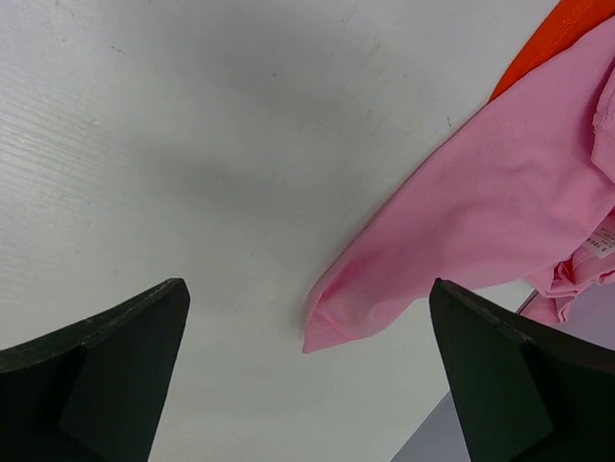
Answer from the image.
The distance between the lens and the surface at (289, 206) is 230 millimeters.
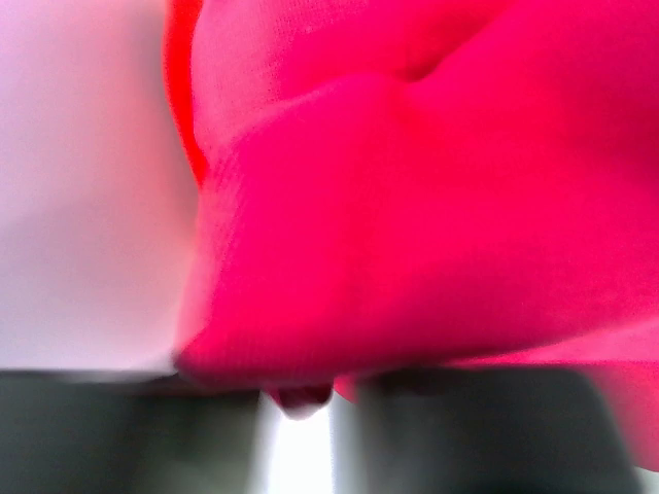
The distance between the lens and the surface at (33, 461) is 66 millimeters.
